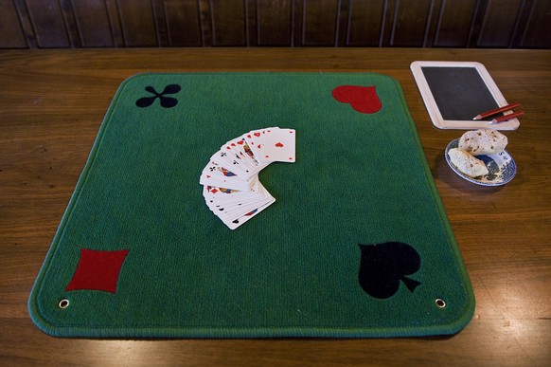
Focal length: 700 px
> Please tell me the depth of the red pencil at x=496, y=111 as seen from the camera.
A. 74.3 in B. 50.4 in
B.
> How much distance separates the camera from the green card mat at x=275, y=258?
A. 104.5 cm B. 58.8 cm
A.
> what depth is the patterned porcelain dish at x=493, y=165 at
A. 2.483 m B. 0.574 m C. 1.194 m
C.
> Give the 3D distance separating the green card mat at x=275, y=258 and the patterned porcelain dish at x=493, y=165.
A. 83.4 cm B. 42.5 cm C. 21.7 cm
B.
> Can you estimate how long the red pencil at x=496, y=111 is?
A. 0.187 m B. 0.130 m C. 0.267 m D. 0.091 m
D.
